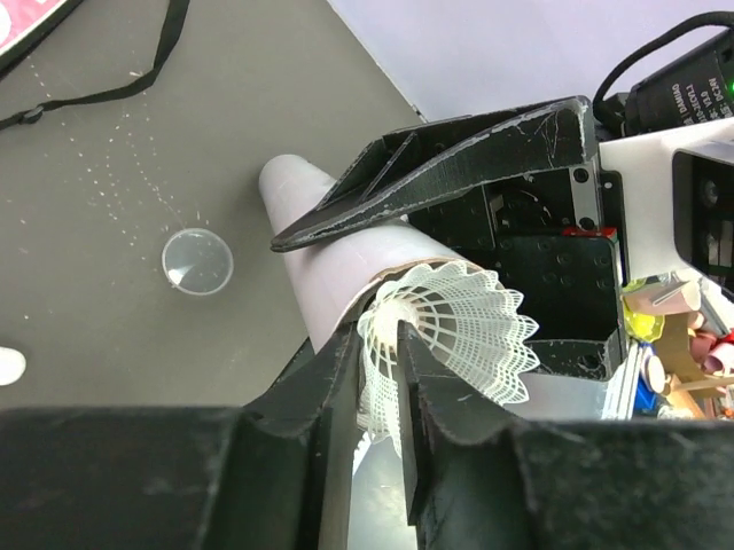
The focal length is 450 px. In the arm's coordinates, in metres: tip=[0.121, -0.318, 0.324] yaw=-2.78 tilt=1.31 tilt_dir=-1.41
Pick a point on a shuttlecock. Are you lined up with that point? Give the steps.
Shuttlecock: at (460, 308)
Going straight down, the gripper lands at: (167, 405)
Offset right in the picture ≈ 0.027 m
Offset up in the picture ≈ 0.010 m
Picture right, in the arm's axes = (cos(yaw), sin(yaw)) = (cos(-2.78), sin(-2.78)) = (-0.935, -0.354)
Picture up, in the arm's axes = (-sin(yaw), cos(yaw)) = (0.354, -0.935)
Move = offset right · picture right + offset up · picture up = 0.027 · (-0.935, -0.354) + 0.010 · (0.354, -0.935) = (-0.022, -0.019) m
New position = tip + move = (0.121, -0.318) + (-0.022, -0.019) = (0.099, -0.337) m
Length of the move = √((-0.022)² + (-0.019)²) = 0.029 m
Lined up (within 0.02 m)? 0.029 ≥ 0.02, so no
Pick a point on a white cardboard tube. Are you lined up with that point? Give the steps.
White cardboard tube: at (329, 274)
Going straight down, the gripper lands at: (167, 405)
Offset right in the picture ≈ -0.013 m, after correcting for the viewing angle (in raw pixels, the point is right of the landing spot)
Offset up in the picture ≈ 0.021 m
Picture right, in the arm's axes = (cos(yaw), sin(yaw)) = (cos(-2.78), sin(-2.78)) = (-0.935, -0.354)
Picture up, in the arm's axes = (-sin(yaw), cos(yaw)) = (0.354, -0.935)
Move = offset right · picture right + offset up · picture up = -0.013 · (-0.935, -0.354) + 0.021 · (0.354, -0.935) = (0.020, -0.015) m
New position = tip + move = (0.121, -0.318) + (0.020, -0.015) = (0.141, -0.333) m
Length of the move = √(0.020² + (-0.015)²) = 0.025 m
Lined up (within 0.02 m)? 0.025 ≥ 0.02, so no
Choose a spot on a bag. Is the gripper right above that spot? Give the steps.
Bag: at (31, 31)
Going straight down, the gripper lands at: (167, 405)
Offset right in the picture ≈ -0.166 m
Offset up in the picture ≈ 0.303 m
Picture right, in the arm's axes = (cos(yaw), sin(yaw)) = (cos(-2.78), sin(-2.78)) = (-0.935, -0.354)
Picture up, in the arm's axes = (-sin(yaw), cos(yaw)) = (0.354, -0.935)
Move = offset right · picture right + offset up · picture up = -0.166 · (-0.935, -0.354) + 0.303 · (0.354, -0.935) = (0.262, -0.225) m
New position = tip + move = (0.121, -0.318) + (0.262, -0.225) = (0.383, -0.543) m
Length of the move = √(0.262² + (-0.225)²) = 0.345 m
Lined up (within 0.02 m)? 0.345 ≥ 0.02, so no
